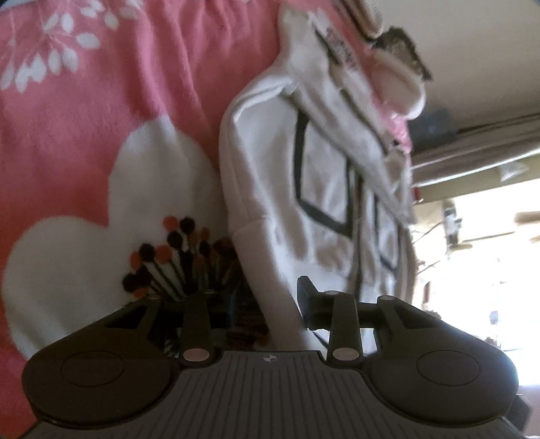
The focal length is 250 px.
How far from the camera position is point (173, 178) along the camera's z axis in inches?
5.75

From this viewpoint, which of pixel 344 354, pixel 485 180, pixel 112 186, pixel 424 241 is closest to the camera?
pixel 344 354

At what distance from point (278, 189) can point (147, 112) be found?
124mm

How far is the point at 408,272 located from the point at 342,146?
288mm

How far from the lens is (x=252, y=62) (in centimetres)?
22.3

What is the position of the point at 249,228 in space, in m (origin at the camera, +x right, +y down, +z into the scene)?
(-0.011, 0.003, 0.139)

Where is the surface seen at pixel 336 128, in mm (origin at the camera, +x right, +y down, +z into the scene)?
(84, -119, 296)

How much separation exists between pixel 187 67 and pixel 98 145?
0.301 feet

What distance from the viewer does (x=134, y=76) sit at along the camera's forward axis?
12.5 cm

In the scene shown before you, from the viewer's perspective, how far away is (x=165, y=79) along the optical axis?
0.144m

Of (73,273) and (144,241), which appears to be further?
(144,241)

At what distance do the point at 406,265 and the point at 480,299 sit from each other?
2800mm

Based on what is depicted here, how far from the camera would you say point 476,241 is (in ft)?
6.267

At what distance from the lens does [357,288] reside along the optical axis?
0.272 meters

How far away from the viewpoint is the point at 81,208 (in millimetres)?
103

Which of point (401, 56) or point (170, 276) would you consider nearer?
point (170, 276)

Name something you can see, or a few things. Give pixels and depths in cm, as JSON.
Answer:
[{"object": "cream garment", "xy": [324, 188], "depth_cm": 27.1}, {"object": "pink flowered bedspread", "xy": [101, 117], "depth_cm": 11.1}]

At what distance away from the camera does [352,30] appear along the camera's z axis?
60.5cm
